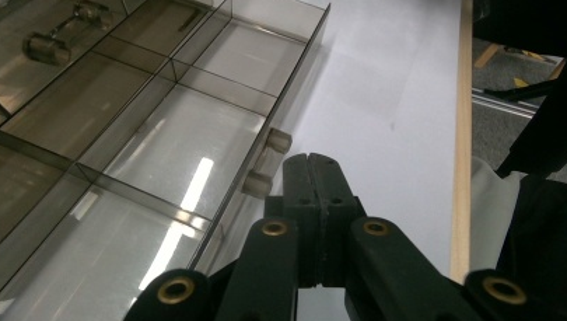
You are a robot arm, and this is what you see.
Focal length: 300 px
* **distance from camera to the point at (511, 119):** 1.21 m.
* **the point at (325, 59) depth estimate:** 0.20 m.
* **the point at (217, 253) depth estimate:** 0.13 m.
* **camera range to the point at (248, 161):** 0.13 m.
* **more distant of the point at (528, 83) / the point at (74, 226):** The point at (528, 83).
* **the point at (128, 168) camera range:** 0.14 m.
